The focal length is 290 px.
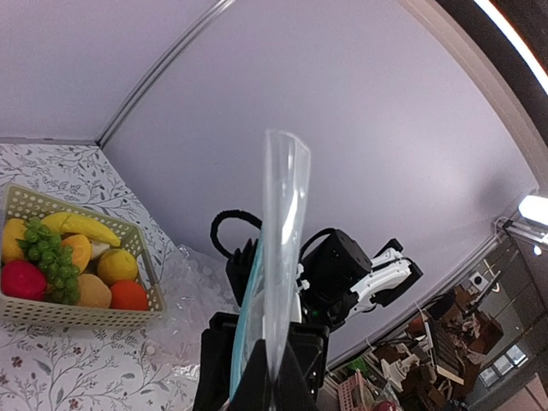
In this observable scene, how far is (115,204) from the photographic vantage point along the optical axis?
67.4 centimetres

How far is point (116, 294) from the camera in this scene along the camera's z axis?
0.422 meters

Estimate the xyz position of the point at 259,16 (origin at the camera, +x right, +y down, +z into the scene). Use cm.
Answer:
(-3.2, -52.4, 71.5)

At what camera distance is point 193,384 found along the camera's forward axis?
468mm

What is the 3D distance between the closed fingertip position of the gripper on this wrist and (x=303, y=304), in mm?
199

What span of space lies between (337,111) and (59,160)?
2.351ft

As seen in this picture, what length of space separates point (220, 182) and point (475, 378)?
4.934 metres

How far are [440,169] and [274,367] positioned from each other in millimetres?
767

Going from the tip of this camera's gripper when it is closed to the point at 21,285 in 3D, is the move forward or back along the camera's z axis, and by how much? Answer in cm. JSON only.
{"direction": "forward", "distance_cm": 17.8}

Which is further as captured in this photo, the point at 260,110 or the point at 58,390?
the point at 260,110

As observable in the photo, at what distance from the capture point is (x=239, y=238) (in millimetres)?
803

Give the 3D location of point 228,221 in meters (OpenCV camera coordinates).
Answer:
(-0.119, 0.054, 0.803)

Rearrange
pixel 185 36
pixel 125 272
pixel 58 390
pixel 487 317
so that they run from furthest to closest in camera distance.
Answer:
pixel 487 317 → pixel 185 36 → pixel 125 272 → pixel 58 390

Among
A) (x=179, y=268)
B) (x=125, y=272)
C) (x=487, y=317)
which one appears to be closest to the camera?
(x=125, y=272)

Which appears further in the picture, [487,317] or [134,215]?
[487,317]

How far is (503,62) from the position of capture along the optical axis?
1.368 metres

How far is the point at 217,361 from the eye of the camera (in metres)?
0.188

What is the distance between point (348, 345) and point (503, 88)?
1.909 m

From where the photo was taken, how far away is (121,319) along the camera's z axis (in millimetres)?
402

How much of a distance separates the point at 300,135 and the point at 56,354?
2.305 ft

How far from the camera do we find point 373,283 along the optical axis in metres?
0.411

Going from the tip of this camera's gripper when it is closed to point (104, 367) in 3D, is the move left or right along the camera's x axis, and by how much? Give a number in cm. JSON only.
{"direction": "left", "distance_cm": 26.1}

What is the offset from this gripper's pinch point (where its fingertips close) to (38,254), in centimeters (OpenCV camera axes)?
(-33.1, 2.3, 22.7)

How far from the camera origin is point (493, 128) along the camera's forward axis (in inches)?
25.01

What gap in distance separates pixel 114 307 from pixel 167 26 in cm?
69.2

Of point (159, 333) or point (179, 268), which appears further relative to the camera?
point (179, 268)

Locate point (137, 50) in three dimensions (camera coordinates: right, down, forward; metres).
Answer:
(-0.354, -0.401, 0.647)
